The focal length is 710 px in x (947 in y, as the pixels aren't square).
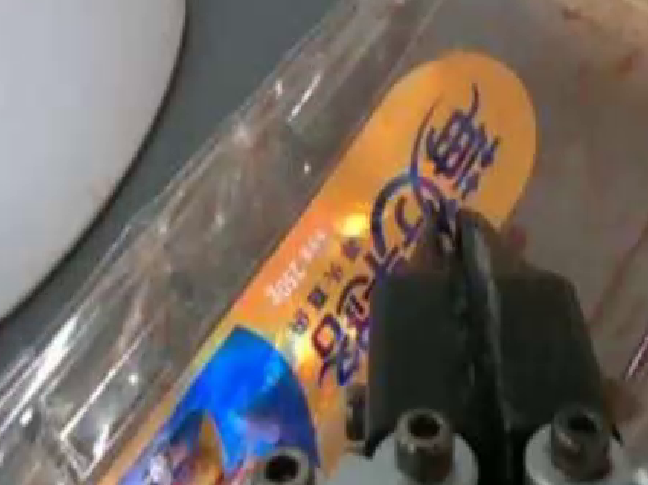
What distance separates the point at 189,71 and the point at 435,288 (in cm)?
14.5

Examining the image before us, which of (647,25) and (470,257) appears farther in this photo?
(647,25)

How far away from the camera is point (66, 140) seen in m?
0.201

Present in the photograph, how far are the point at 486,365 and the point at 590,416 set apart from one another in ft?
0.054

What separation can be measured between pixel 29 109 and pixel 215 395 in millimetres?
92

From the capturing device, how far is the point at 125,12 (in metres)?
0.210

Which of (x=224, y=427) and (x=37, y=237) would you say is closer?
(x=224, y=427)

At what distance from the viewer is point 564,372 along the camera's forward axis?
9.7 cm

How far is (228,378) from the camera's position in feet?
0.435

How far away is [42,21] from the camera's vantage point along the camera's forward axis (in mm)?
185

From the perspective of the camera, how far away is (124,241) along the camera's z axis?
205mm

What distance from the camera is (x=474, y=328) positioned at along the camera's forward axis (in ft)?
0.351

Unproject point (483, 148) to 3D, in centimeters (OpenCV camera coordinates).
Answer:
(3.3, -1.5, 14.5)

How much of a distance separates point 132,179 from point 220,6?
0.057 metres

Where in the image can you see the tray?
(393,253)

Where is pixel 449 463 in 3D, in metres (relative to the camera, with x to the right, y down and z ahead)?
(0.016, 0.021, 0.087)

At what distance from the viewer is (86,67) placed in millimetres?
201
